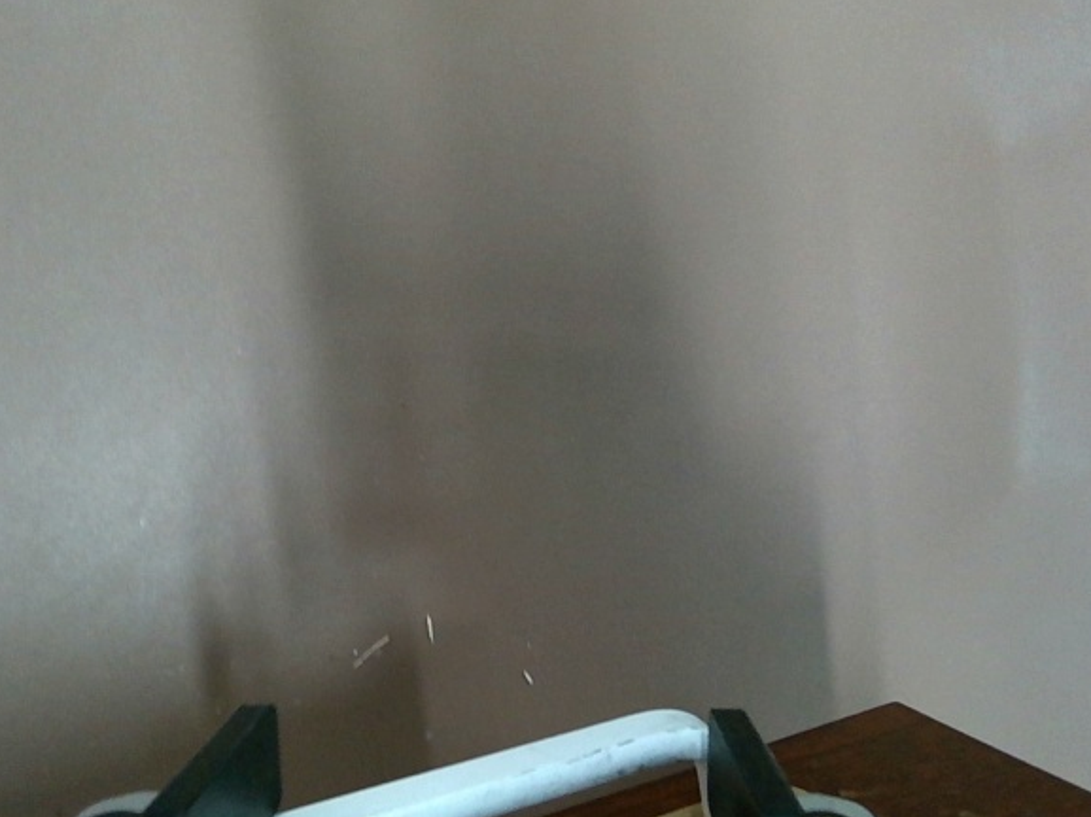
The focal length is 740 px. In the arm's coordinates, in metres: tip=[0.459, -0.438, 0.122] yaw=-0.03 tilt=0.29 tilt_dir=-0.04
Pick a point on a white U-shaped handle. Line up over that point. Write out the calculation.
White U-shaped handle: at (498, 780)
Spot straight below the gripper: (493, 728)
Offset right in the picture: about -0.004 m
Offset up in the picture: about -0.002 m
Picture right, in the arm's axes = (cos(yaw), sin(yaw)) = (cos(-0.03), sin(-0.03)) = (1.000, -0.030)
Picture up, in the arm's axes = (-sin(yaw), cos(yaw)) = (0.030, 1.000)
Move = offset right * picture right + offset up * picture up = -0.004 * (1.000, -0.030) + (-0.002) * (0.030, 1.000) = (-0.004, -0.002) m
Goal = tip + move = (0.459, -0.438) + (-0.004, -0.002) = (0.455, -0.440) m
Length of the move = sqrt((-0.004)^2 + (-0.002)^2) = 0.004 m
Already lined up (within 0.02 m)? 0.004 < 0.02, so yes
